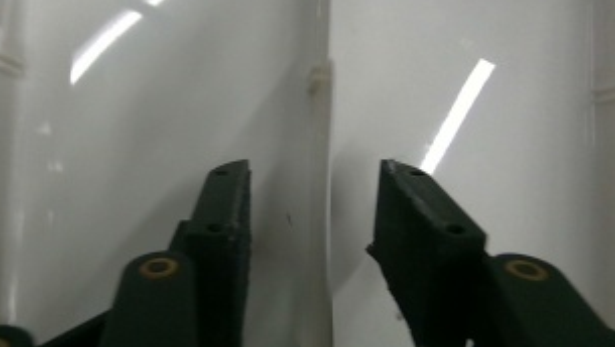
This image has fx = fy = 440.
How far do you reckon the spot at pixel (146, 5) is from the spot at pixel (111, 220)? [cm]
7.1 cm.

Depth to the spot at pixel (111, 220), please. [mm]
138 mm.

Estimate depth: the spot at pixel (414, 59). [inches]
6.5 in.

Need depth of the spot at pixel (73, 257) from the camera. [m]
0.136 m.

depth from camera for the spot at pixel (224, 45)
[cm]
14.1 cm.

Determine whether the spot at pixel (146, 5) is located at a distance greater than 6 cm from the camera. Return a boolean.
True

